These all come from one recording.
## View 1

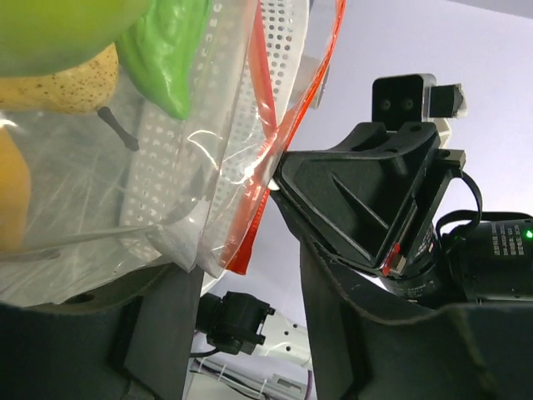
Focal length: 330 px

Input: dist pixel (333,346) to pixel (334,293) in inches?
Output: 0.5 inches.
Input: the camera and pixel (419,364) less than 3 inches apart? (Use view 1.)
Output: Yep.
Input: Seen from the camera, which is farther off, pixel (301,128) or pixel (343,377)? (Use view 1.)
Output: Pixel (301,128).
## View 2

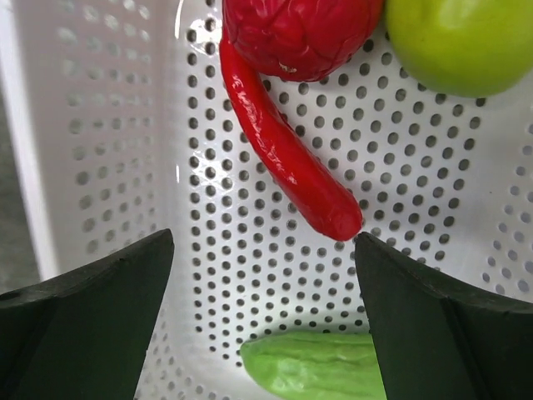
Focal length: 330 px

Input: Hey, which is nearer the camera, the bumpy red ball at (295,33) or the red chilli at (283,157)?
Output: The bumpy red ball.
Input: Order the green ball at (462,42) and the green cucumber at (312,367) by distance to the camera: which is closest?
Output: The green ball.
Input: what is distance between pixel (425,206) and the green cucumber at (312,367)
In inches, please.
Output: 4.8 inches.
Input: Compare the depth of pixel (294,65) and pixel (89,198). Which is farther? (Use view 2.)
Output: Pixel (89,198).
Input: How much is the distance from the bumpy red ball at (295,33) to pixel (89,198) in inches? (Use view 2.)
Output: 4.6 inches.
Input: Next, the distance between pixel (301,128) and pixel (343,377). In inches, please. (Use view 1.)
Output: 29.9 inches.
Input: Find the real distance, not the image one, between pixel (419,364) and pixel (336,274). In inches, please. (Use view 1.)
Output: 2.2 inches.
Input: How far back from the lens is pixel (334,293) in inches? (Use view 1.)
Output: 3.2 inches.
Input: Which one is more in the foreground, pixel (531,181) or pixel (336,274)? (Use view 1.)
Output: Pixel (336,274).
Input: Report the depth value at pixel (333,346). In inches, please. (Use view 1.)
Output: 2.9 inches.
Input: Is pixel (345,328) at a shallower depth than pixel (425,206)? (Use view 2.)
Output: Nope.
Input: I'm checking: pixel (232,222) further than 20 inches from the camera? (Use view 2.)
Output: Nope.
